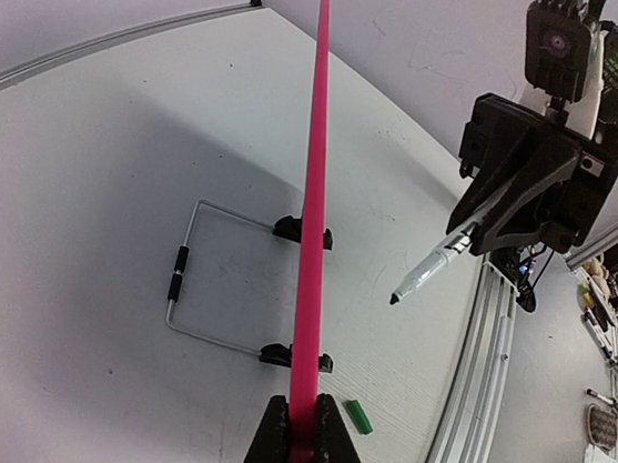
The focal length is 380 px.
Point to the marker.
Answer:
(432,272)

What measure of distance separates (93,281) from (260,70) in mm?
476

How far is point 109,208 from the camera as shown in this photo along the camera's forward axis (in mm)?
363

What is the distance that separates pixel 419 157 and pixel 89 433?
2.306 ft

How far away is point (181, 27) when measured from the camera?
599mm

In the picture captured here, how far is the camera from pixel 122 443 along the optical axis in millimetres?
256

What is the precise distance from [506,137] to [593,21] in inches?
3.17

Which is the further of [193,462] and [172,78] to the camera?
[172,78]

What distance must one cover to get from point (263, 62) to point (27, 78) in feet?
1.361

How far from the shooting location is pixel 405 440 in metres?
0.382

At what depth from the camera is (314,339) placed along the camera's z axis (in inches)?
3.58

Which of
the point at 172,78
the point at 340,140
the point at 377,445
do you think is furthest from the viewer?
the point at 340,140

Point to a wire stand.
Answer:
[176, 283]

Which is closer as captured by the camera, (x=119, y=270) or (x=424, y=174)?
(x=119, y=270)

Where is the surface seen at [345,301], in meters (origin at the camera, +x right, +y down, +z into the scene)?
(0.044, 0.084, 0.450)

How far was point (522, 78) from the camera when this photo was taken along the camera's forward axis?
66.9 centimetres

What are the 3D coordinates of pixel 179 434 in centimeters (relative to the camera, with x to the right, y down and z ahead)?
(-11.2, 17.8, 28.4)

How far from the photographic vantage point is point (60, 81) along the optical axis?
41.0 centimetres

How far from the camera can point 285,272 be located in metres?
0.432
